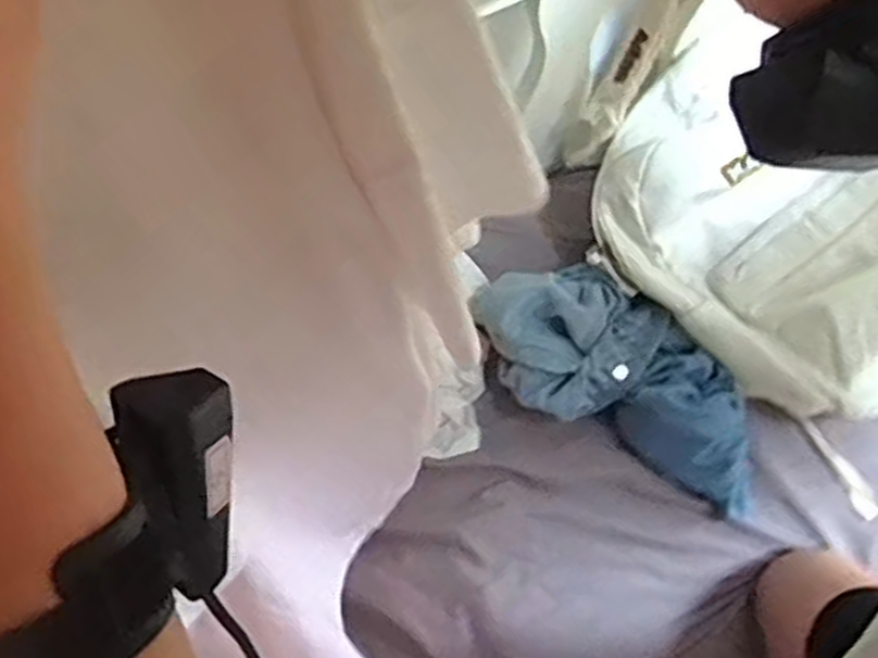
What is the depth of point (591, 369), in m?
0.857
